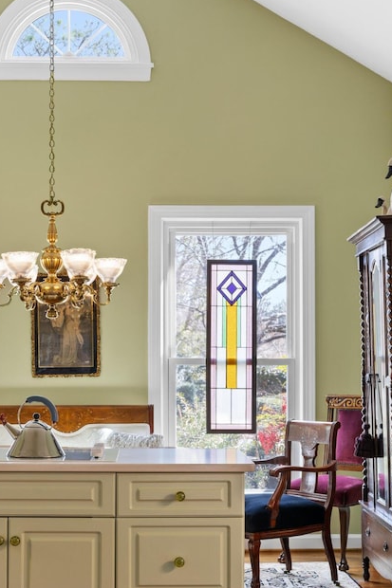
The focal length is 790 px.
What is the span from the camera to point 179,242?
5.91 meters

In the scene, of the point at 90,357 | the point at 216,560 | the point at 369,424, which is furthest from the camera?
the point at 90,357

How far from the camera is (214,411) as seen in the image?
578cm

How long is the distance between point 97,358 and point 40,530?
2.76 metres

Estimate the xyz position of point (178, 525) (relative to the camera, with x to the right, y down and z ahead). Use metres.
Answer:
(-0.06, 0.89, 2.99)

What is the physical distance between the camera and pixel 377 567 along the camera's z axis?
15.1 feet

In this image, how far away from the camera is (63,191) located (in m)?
5.77

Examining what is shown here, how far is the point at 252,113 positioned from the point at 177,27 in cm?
82

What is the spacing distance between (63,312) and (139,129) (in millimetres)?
1435

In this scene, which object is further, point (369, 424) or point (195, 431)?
point (195, 431)

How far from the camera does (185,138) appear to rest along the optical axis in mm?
5837

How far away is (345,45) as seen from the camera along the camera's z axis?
5807 millimetres

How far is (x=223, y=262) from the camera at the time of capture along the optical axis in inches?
232

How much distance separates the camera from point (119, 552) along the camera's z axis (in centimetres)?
295

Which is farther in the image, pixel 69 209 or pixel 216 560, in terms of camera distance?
pixel 69 209

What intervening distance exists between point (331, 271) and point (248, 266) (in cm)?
61

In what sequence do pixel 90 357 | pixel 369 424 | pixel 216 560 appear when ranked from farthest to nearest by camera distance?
pixel 90 357
pixel 369 424
pixel 216 560

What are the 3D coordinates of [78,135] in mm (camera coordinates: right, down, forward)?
(-850, -1142, 5788)

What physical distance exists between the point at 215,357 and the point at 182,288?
56cm

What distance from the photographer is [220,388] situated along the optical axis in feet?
19.1

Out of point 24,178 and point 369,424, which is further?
point 24,178

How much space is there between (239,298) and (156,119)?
1429mm

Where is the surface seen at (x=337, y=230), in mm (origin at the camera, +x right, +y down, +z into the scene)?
(1027, -455, 5859)
